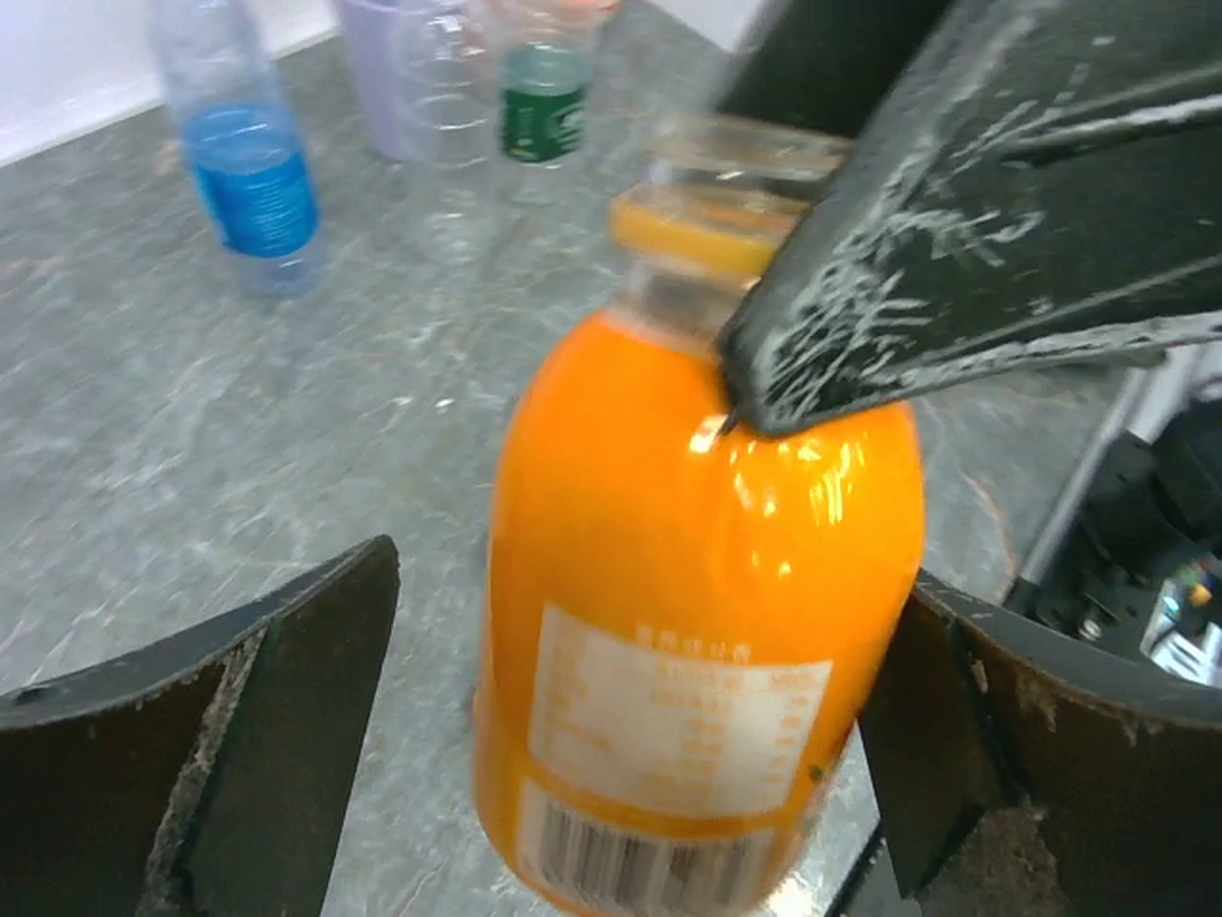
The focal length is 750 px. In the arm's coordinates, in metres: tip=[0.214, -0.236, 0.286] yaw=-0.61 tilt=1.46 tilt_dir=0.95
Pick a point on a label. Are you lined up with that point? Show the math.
Label: at (663, 734)
Going straight down, the gripper lands at: (614, 554)
Offset right in the image ≈ 0.001 m
Offset up in the image ≈ -0.043 m
Image right, in the arm's axes = (cos(yaw), sin(yaw)) = (cos(-0.61), sin(-0.61)) = (0.820, -0.573)
Image up, in the arm's axes = (-sin(yaw), cos(yaw)) = (0.573, 0.820)
Move = offset right × image right + offset up × image up = 0.001 × (0.820, -0.573) + (-0.043) × (0.573, 0.820) = (-0.024, -0.036) m
Target = tip + move = (0.214, -0.236) + (-0.024, -0.036) = (0.190, -0.272) m
Distance to move = √((-0.024)² + (-0.036)²) = 0.043 m
Lined up (within 0.02 m)? 0.043 ≥ 0.02, so no
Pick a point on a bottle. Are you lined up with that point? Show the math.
Bottle: at (243, 153)
Going straight down, the gripper lands at: (614, 554)
Offset right in the image ≈ -0.183 m
Offset up in the image ≈ 0.290 m
Image right, in the arm's axes = (cos(yaw), sin(yaw)) = (cos(-0.61), sin(-0.61)) = (0.820, -0.573)
Image up, in the arm's axes = (-sin(yaw), cos(yaw)) = (0.573, 0.820)
Move = offset right × image right + offset up × image up = -0.183 × (0.820, -0.573) + 0.290 × (0.573, 0.820) = (0.016, 0.343) m
Target = tip + move = (0.214, -0.236) + (0.016, 0.343) = (0.230, 0.107) m
Distance to move = √(0.016² + 0.343²) = 0.343 m
Lined up (within 0.02 m)? 0.343 ≥ 0.02, so no
